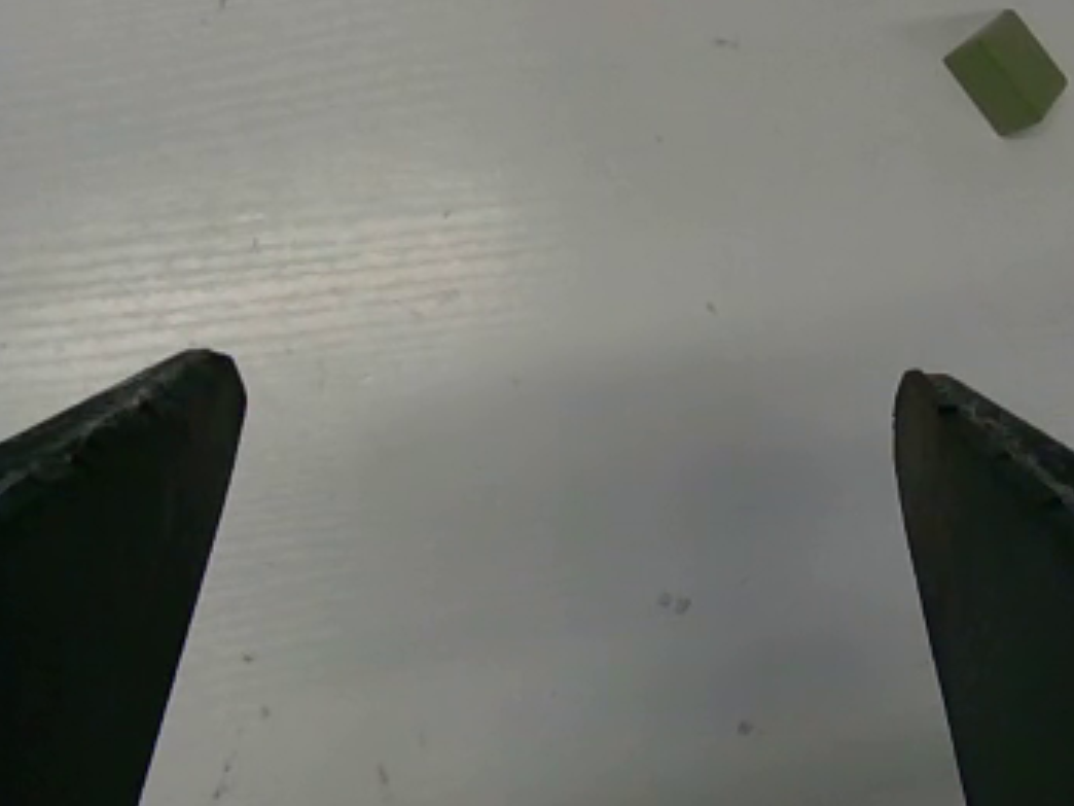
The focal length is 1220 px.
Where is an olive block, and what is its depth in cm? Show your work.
Location: (1001, 66)
Endpoints: (976, 31), (1042, 120)
Size in pixels = √((1042 - 976)² + (120 - 31)²) = 111 px
Real size ≈ 3.3 cm
Depth = focal length × real size / size in pixels = 1220 × 3.3 / 111 = 36.3 cm
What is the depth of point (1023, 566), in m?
0.103
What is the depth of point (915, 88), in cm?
35.7
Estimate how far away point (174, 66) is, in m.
0.336
